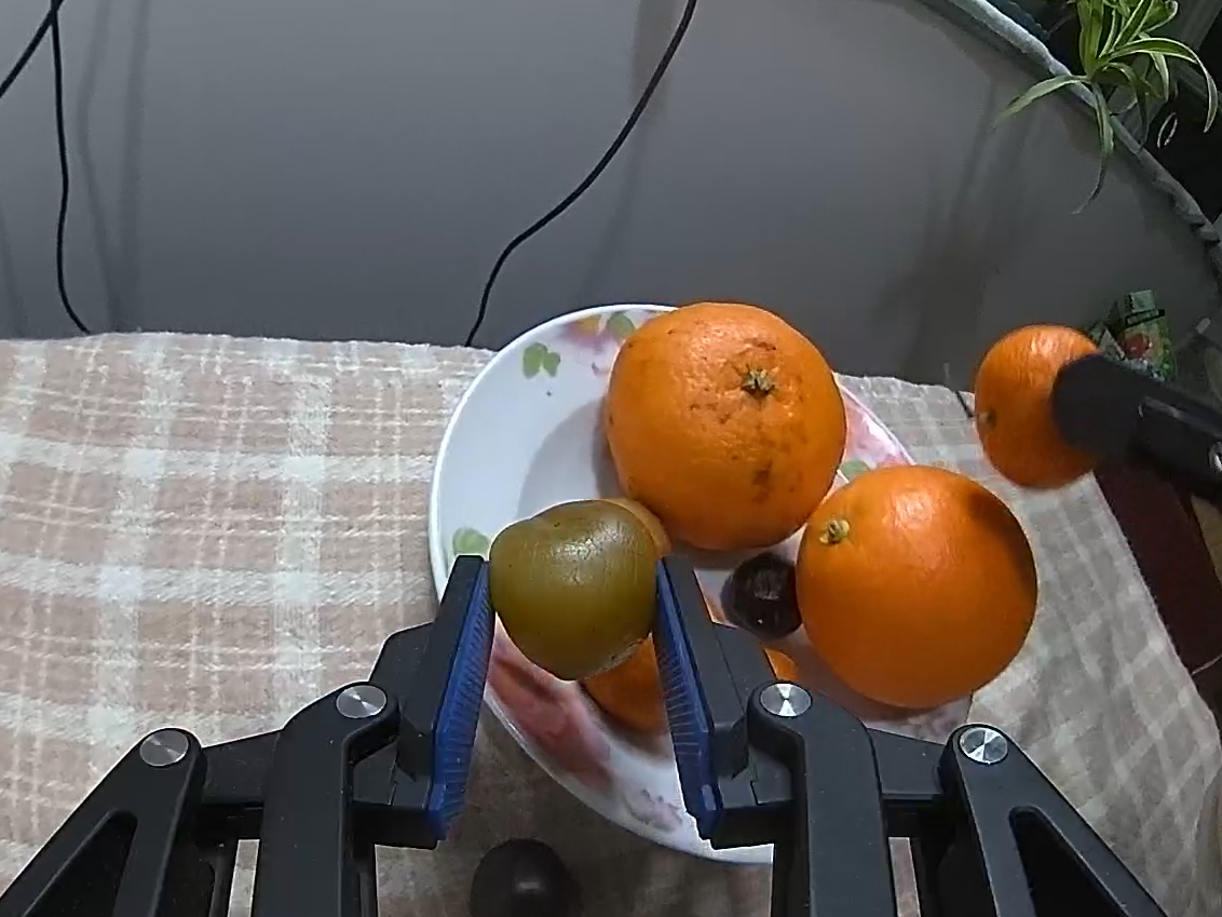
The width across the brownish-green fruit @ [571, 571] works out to 30 mm.
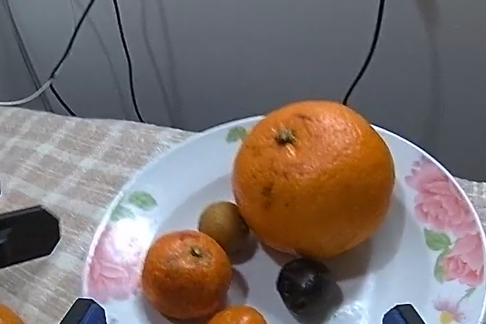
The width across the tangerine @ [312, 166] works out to 70 mm.
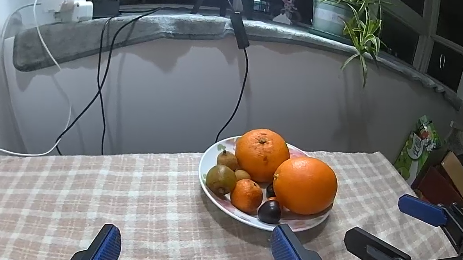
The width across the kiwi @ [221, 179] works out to 33 mm.
